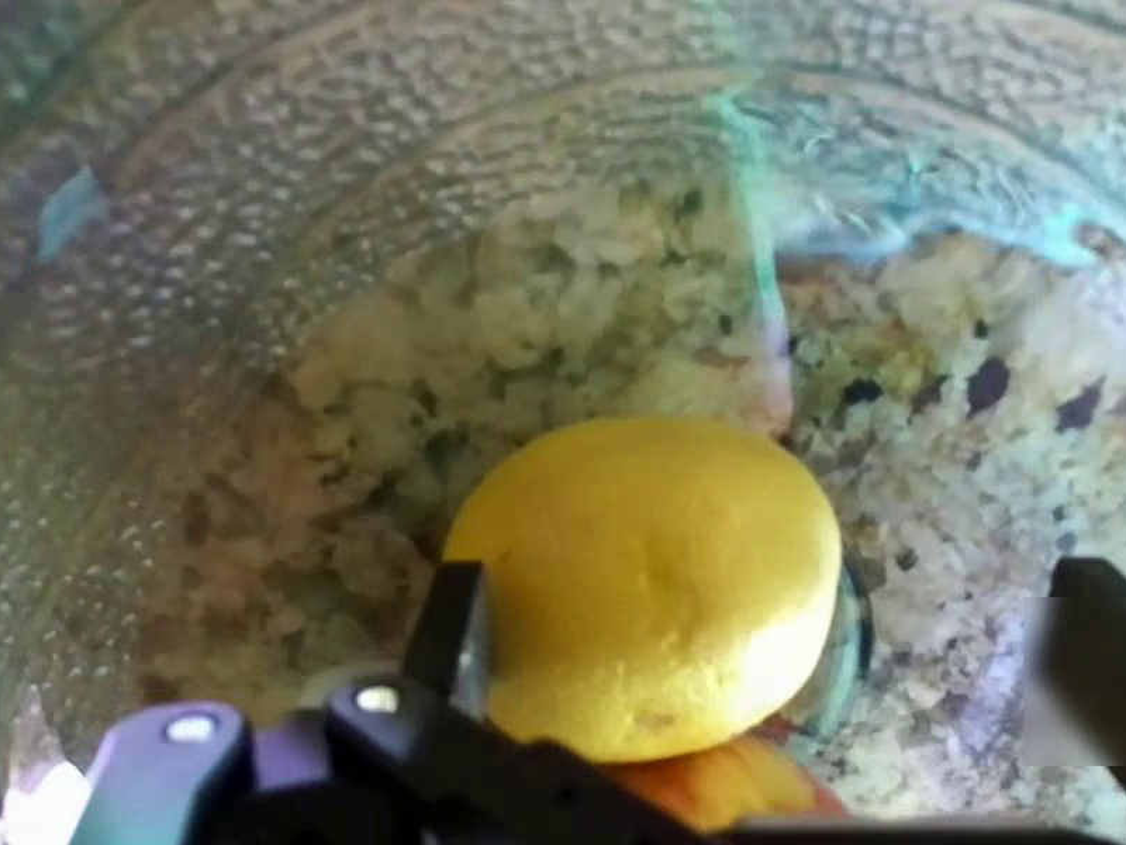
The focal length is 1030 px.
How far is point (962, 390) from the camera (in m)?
0.21
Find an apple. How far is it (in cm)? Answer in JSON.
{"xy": [731, 783], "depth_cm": 17.1}
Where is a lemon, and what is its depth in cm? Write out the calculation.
Position in the image: (649, 530)
Endpoints: (608, 420), (697, 749)
Apparent size = √((697 - 608)² + (749 - 420)²) = 341 px
Real size ≈ 5.5 cm
Distance = focal length · real size / apparent size = 1030 · 5.5 / 341 = 16.6 cm
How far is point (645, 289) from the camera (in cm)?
19.4
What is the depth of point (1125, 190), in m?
0.15
